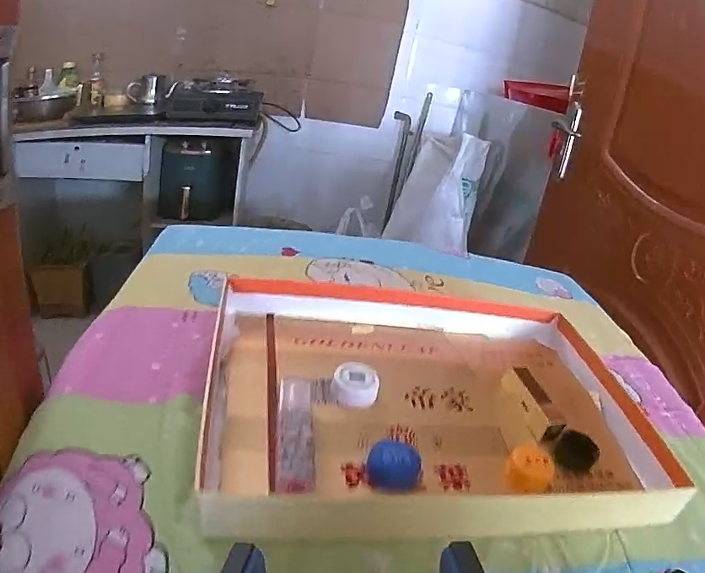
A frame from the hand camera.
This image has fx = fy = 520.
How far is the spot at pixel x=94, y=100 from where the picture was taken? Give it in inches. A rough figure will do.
74 in.
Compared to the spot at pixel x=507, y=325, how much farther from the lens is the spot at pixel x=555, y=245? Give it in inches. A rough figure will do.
27 in.
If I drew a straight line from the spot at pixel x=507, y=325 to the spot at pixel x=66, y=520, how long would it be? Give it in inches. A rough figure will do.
15 in.
